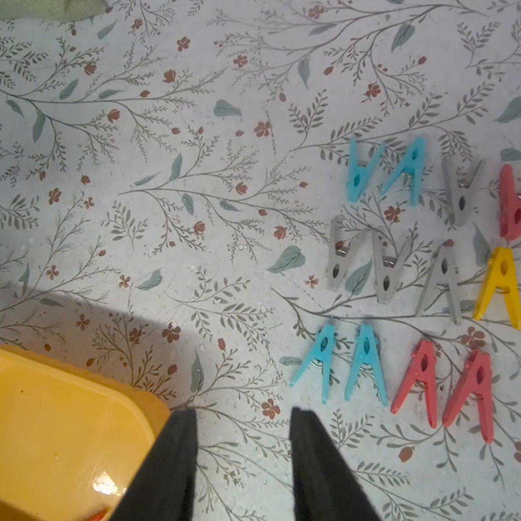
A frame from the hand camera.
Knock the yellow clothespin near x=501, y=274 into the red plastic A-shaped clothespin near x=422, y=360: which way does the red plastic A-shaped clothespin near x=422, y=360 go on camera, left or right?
left

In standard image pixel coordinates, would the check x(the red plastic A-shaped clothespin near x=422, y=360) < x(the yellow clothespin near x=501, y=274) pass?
yes

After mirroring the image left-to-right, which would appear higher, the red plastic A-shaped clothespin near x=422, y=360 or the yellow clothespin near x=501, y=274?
the yellow clothespin

